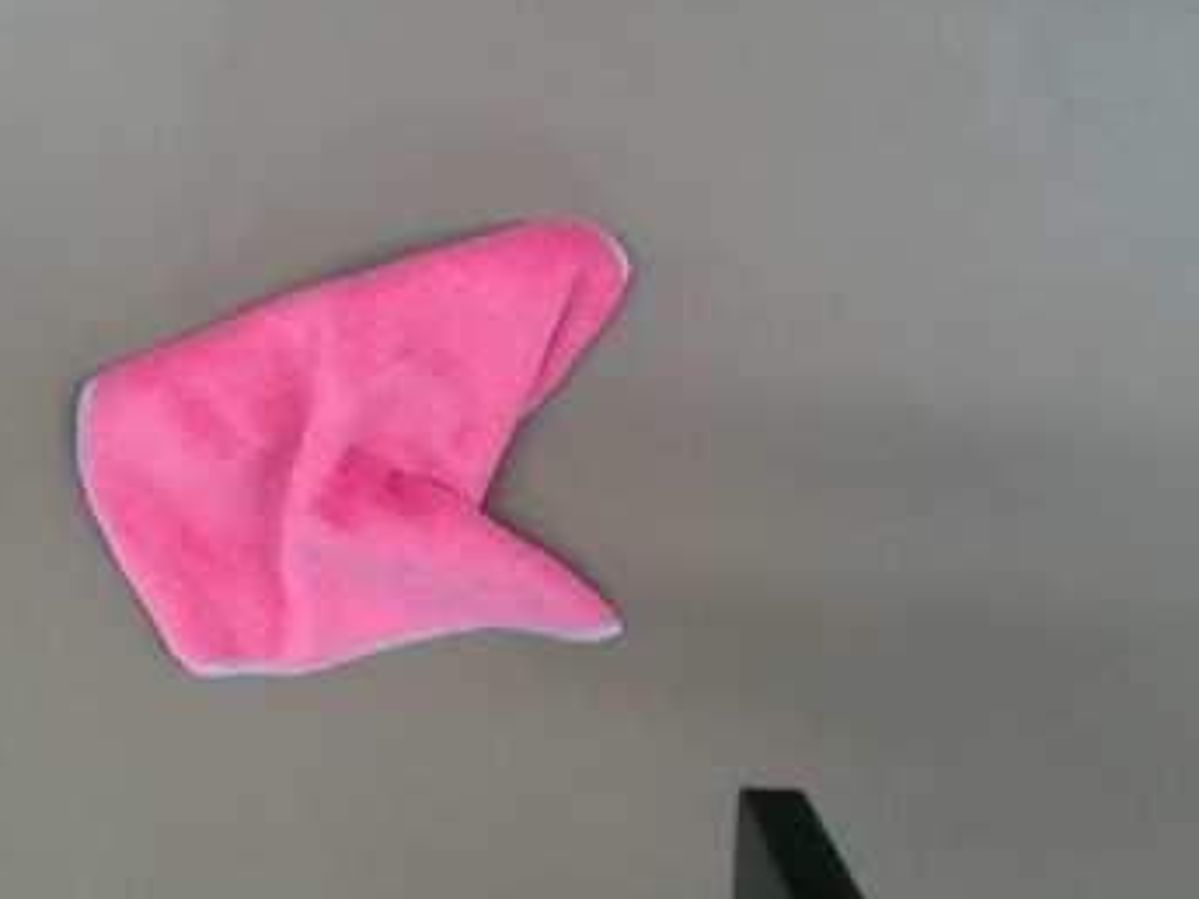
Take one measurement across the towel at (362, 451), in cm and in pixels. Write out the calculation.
Physical size ≈ 15.3 cm
Endpoints: (343, 280), (386, 651)
Apparent size = sqrt((386 - 343)^2 + (651 - 280)^2) = 373 px
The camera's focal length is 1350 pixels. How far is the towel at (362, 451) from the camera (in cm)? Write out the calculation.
Distance from the camera = focal length * physical size / apparent size = 1350 * 15.3 / 373 = 55.4 cm
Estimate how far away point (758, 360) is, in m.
0.53
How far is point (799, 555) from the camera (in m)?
0.55
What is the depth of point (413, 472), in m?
0.53
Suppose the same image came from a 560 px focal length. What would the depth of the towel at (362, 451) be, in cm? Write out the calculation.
Distance from the camera = focal length * physical size / apparent size = 560 * 15.3 / 373 = 23.0 cm
